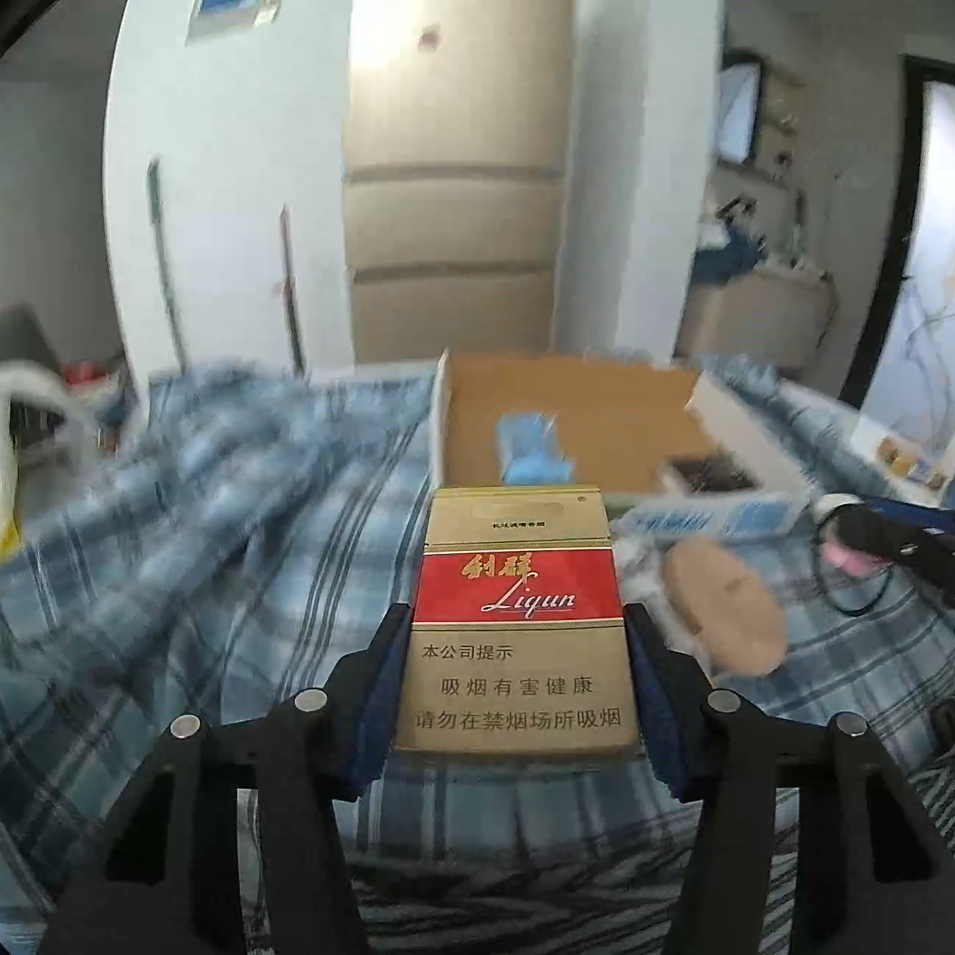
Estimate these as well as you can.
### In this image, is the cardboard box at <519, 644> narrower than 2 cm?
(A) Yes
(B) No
B

